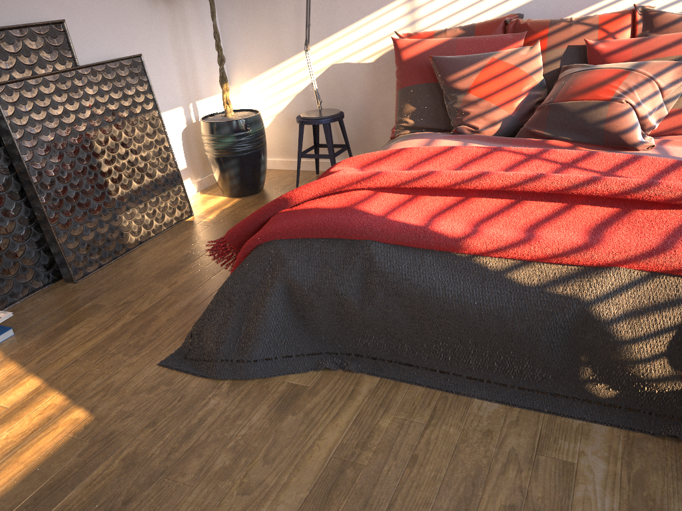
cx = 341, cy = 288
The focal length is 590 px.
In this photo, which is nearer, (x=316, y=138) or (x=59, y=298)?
(x=59, y=298)

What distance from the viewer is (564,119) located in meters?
2.73

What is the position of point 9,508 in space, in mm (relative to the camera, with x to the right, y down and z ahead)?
(-972, 648, 1730)

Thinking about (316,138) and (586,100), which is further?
(316,138)

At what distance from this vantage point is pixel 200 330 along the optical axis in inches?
92.5

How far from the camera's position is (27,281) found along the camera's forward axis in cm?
302

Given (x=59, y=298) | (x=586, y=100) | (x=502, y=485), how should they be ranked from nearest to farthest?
(x=502, y=485)
(x=586, y=100)
(x=59, y=298)

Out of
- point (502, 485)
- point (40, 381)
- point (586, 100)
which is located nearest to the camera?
point (502, 485)

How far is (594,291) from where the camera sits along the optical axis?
1745 mm

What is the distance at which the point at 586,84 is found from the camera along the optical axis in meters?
2.73

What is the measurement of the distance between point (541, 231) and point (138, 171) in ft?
8.17

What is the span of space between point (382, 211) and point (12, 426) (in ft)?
4.97

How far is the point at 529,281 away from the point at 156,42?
3103mm

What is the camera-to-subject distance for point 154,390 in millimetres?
2189

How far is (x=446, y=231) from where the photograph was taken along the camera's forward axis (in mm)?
1978

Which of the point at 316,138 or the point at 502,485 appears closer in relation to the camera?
the point at 502,485

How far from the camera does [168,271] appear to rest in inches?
124

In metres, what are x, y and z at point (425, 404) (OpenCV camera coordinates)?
(0.28, 0.39, 1.97)

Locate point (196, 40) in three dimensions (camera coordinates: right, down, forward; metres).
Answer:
(-1.02, -1.75, 4.19)

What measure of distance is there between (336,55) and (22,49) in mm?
2010

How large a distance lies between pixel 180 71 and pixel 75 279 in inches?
69.3

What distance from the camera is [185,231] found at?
144 inches

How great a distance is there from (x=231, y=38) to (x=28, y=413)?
326cm
